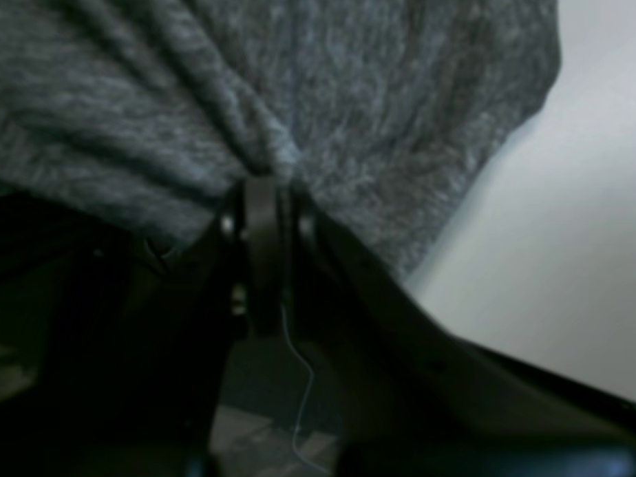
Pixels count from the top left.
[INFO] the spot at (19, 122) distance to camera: 9.1 cm
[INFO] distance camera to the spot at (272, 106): 10.5 cm
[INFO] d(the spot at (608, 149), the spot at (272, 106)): 12.3 cm
